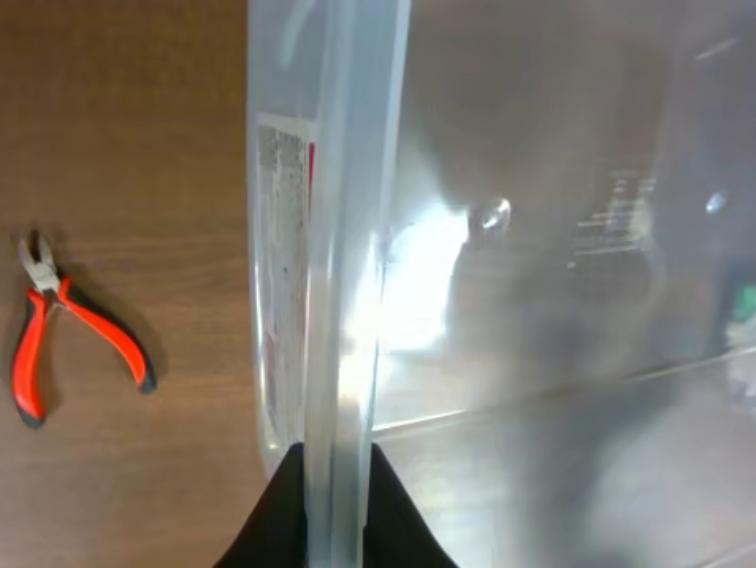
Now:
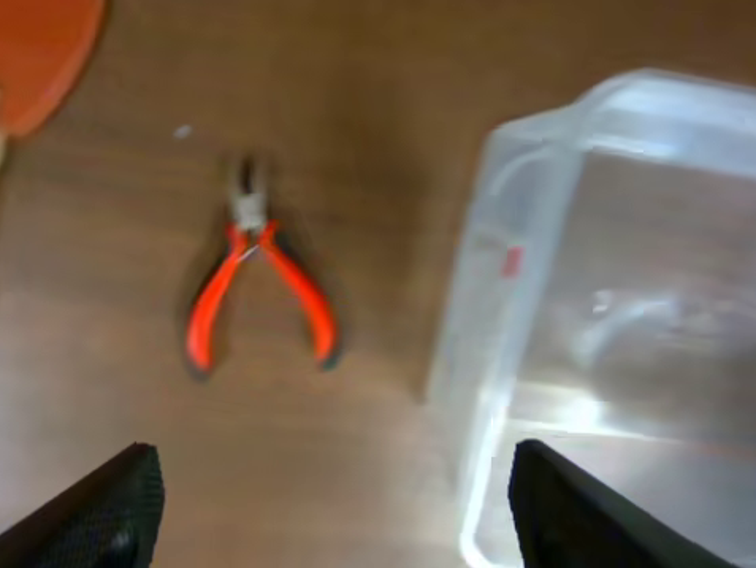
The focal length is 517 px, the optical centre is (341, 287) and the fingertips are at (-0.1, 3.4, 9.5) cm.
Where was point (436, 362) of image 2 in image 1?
[257, 360]
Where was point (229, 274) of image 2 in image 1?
[39, 329]
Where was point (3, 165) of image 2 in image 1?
out of view
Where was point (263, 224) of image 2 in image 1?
[57, 282]
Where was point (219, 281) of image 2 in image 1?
[31, 337]
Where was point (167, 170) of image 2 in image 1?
out of view
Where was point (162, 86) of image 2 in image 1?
out of view
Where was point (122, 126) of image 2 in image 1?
out of view
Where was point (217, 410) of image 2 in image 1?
[60, 450]
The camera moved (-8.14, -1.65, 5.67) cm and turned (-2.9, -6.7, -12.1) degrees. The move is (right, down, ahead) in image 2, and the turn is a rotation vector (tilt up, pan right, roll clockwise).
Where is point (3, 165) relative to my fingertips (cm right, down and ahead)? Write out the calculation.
Same point in image 1: out of view, so can't triangulate
Estimated depth ≈ 23.6 cm
Right of the camera ≈ -15.6 cm
Down from the camera ≈ -5.6 cm
From the fingertips = (right, down, depth) − fingertips = (-15.6, -5.6, 23.6) − (-0.1, 3.4, 9.5) = (-15.5, -9.0, 14.1) cm
Between the fingers? no
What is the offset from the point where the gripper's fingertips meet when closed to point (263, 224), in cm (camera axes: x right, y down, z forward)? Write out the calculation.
Same point in image 1: (57, 282)
Lens distortion: small
Corrected for the turn = (57, 282) rotated by (2.9, 6.7, 12.1) degrees = (139, 207)
Parallax in x = 139 − 263 = -124 px
Pixels from centre = 139 − 341 = -202 px
Depth = (focal length × move right − pixels from centre × move ahead) ÷ parallax = (517 × (-8.14) − (-202) × 5.67) ÷ (-124) = (-4208.38 − (-1145.34)) ÷ (-124) = -3063.04 ÷ (-124) = 24.7 cm
Right of the camera = (x − centre x) × depth ÷ focal length = (263 − 341) × 24.7 ÷ 517 = -3.7 cm
Down from the camera = (y − centre y) × depth ÷ focal length = (224 − 287) × 24.7 ÷ 517 = -3.0 cm
From the fingertips = (right, down, depth) − fingertips = (-3.7, -3.0, 24.7) − (-0.1, 3.4, 9.5) = (-3.6, -6.4, 15.2) cm
Between the fingers? no
